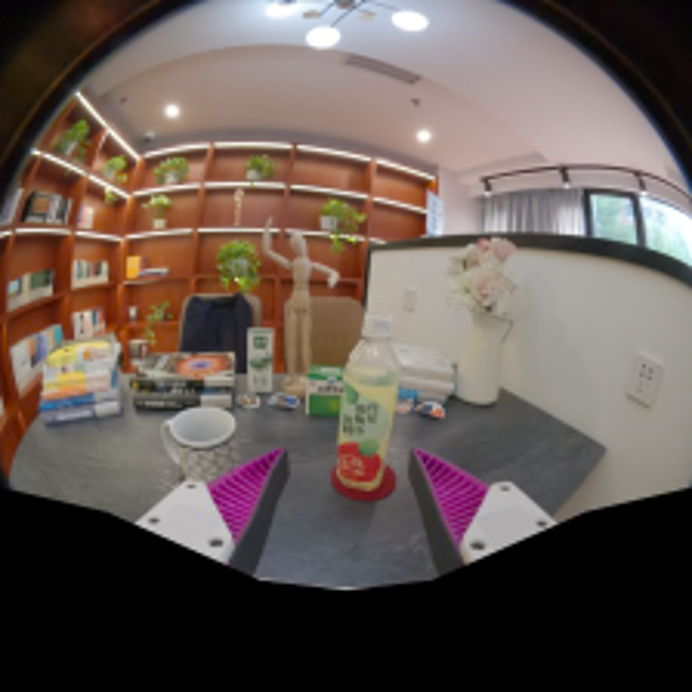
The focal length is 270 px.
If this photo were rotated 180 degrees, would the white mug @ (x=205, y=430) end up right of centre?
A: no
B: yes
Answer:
B: yes
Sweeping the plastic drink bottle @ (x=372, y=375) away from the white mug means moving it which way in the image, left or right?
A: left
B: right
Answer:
B: right
